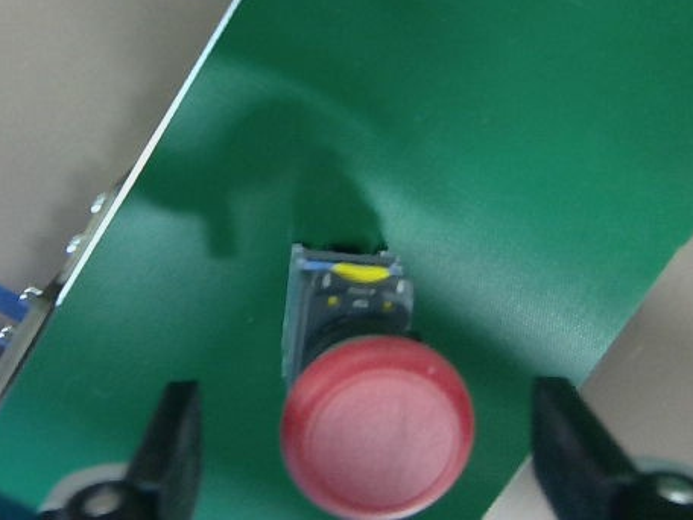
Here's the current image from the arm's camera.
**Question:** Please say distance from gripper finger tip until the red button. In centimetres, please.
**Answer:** 1.6 cm

